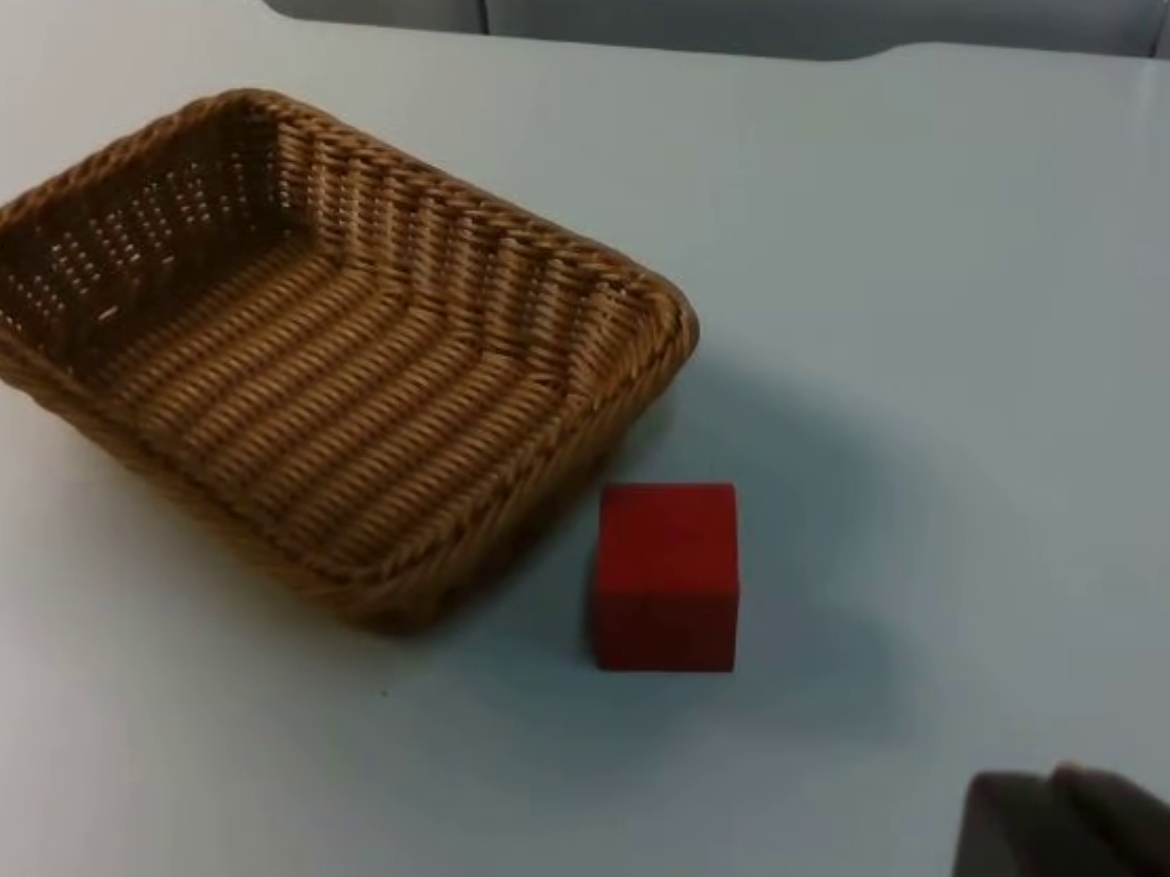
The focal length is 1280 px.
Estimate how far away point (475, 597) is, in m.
0.503
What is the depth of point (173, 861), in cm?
43.8
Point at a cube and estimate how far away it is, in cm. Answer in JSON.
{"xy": [669, 574], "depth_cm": 43.8}
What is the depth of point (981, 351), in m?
0.575
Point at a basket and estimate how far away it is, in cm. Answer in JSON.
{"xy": [374, 367], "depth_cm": 58.2}
